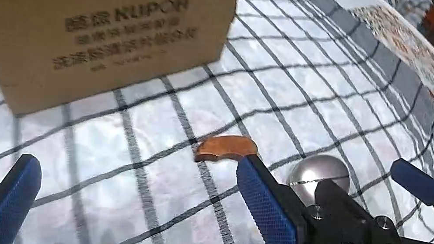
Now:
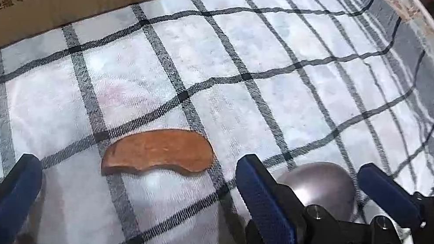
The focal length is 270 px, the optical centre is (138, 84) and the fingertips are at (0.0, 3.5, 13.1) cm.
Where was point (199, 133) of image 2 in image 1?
[249, 138]
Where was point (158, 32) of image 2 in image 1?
[220, 82]
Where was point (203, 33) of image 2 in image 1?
[247, 83]
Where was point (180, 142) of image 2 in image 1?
[238, 142]
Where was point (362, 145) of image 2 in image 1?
[358, 152]
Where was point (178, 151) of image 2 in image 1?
[237, 147]
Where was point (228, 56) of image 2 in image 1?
[264, 97]
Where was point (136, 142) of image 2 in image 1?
[213, 142]
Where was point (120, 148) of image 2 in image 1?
[206, 144]
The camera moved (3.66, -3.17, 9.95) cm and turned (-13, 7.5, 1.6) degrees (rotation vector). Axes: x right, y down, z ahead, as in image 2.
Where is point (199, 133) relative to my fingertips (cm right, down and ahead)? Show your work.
In image 1: (249, 138)
Lens distortion: large, but it mostly cancels out here
Corrected for the turn = (249, 138) rotated by (13, -7.5, -1.6) degrees = (208, 73)
Disparity in y = 73 - 133 = -60 px
Pixels from centre = 73 - 84 = -11 px
Depth = (focal length × move down - pixels from centre × move ahead) / disparity = (270 × (-3.17) - (-11) × 9.95) / (-60) = (-855.9 - (-109.45)) / (-60) = -746.45 / (-60) = 12.4 cm
Right of the camera = (x - centre x) × depth / focal length = (199 - 138) × 12.4 / 270 = 2.8 cm
Down from the camera = (y - centre y) × depth / focal length = (133 - 84) × 12.4 / 270 = 2.3 cm
Offset = (right, down, depth) - fingertips = (2.8, 2.3, 12.4) - (0.0, 3.5, 13.1) = (2.8, -1.2, -0.7) cm
Would the fingertips close on that exact spot? maybe
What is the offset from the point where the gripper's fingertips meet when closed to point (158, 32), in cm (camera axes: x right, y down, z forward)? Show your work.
In image 1: (220, 82)
Lens distortion: too large to triangulate
Depth ≈ 17.8 cm
Right of the camera = (x - centre x) × depth / focal length = (158 - 138) × 17.8 / 270 = 1.3 cm
Down from the camera = (y - centre y) × depth / focal length = (32 - 84) × 17.8 / 270 = -3.4 cm
Offset = (right, down, depth) - fingertips = (1.3, -3.4, 17.8) - (0.0, 3.5, 13.1) = (1.3, -6.9, 4.7) cm
Would the fingertips close on that exact spot? no
